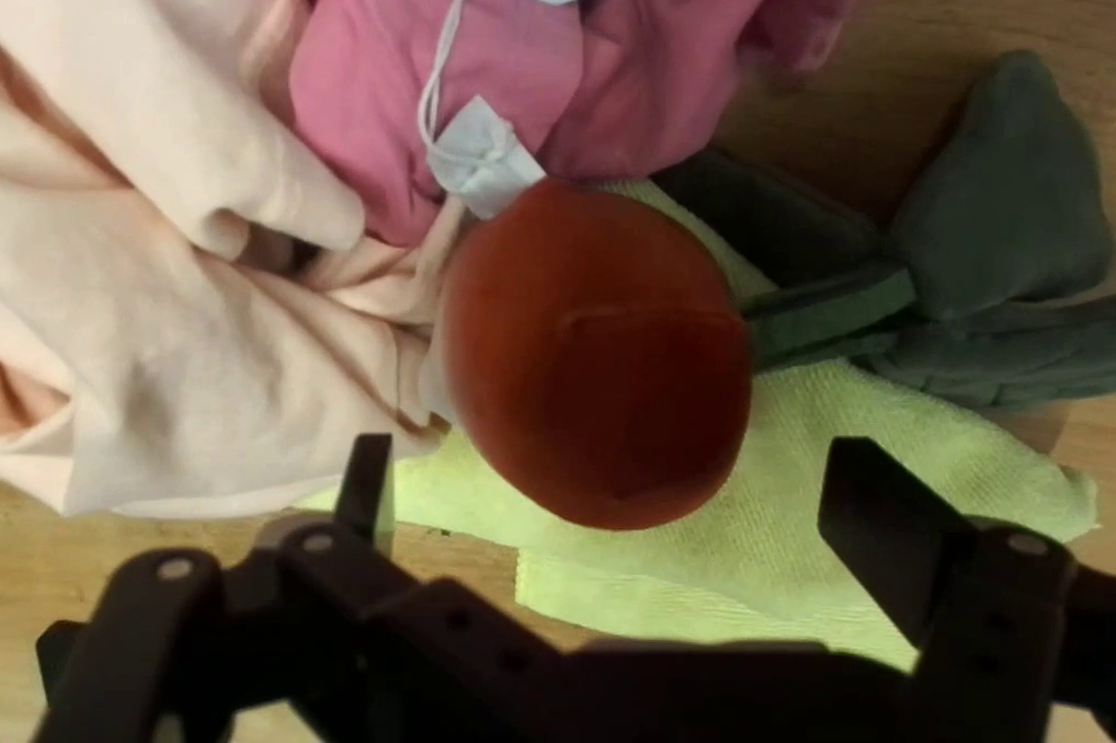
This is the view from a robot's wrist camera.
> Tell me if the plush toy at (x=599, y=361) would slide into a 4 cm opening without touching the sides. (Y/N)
N
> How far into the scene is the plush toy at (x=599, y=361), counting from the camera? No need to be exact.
16 cm
